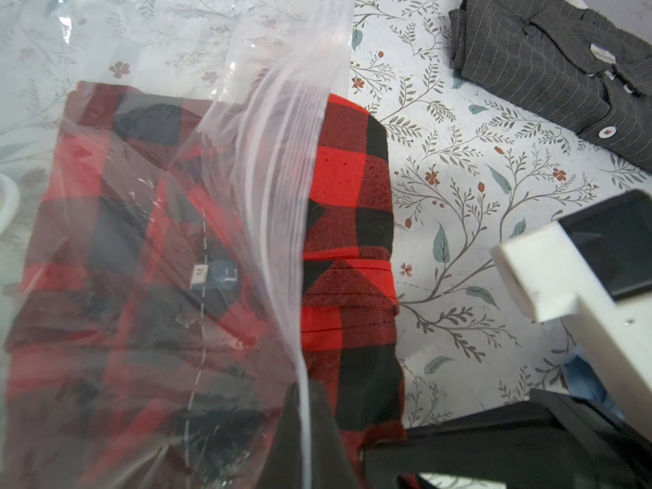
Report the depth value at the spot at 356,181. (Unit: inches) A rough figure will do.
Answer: 7 in from the camera.
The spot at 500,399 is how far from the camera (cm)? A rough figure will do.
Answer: The depth is 19 cm.
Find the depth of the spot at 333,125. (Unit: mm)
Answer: I'd estimate 186 mm.
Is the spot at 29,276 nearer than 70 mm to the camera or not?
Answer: No
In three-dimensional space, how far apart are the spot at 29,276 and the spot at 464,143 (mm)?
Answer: Estimated: 337 mm.
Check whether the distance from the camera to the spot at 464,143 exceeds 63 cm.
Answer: No
